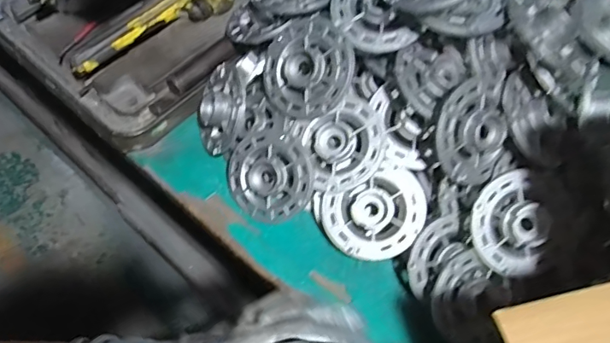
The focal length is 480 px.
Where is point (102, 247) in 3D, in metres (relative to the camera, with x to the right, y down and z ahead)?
(-0.543, 0.205, 1.238)

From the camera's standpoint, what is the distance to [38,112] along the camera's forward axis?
1.17m

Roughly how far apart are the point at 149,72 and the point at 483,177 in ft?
1.38

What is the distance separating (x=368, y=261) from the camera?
1.870ft

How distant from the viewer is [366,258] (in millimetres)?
551

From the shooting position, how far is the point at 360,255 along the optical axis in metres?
0.55

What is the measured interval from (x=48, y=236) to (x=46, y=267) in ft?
0.29

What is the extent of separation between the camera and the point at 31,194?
1.29 m

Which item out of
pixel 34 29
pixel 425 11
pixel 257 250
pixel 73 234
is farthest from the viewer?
pixel 73 234

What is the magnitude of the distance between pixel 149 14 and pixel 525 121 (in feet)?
1.54

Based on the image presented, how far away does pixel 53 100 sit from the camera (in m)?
1.16

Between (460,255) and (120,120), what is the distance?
43.2cm

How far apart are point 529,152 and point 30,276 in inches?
46.46

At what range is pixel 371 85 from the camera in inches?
23.24

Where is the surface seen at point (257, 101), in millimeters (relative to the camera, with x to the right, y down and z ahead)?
(-63, -89, 629)

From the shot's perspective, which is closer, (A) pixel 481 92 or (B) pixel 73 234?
(A) pixel 481 92

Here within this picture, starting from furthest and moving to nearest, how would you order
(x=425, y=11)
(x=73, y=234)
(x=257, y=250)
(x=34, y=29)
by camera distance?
(x=73, y=234), (x=34, y=29), (x=257, y=250), (x=425, y=11)

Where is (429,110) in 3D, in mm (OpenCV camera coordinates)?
(129, -63, 534)

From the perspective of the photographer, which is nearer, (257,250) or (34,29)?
(257,250)

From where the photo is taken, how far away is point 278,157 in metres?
0.58

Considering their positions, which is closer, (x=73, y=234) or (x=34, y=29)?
(x=34, y=29)

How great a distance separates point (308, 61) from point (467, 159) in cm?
20.5

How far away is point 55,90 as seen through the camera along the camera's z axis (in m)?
0.62
